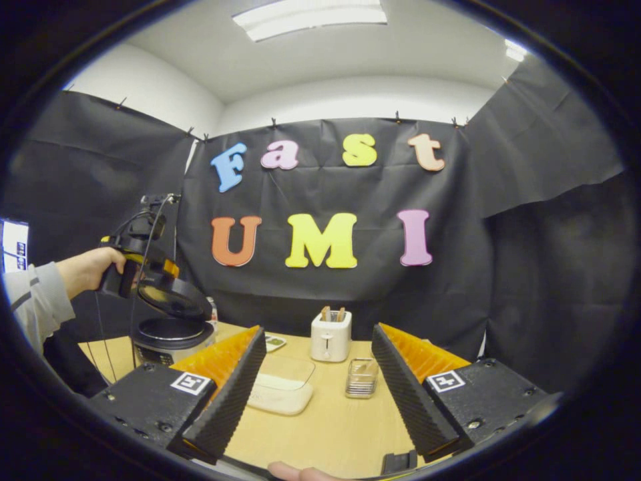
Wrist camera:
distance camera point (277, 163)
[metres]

Looks like 1.161 metres.

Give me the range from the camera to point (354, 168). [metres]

Estimated at 1.118 metres.

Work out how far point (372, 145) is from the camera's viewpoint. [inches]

I'd estimate 44.8 inches.

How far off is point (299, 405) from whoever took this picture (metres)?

Around 0.326 metres.

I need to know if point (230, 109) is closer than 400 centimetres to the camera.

yep

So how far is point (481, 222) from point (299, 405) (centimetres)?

Looks like 117.7 centimetres.

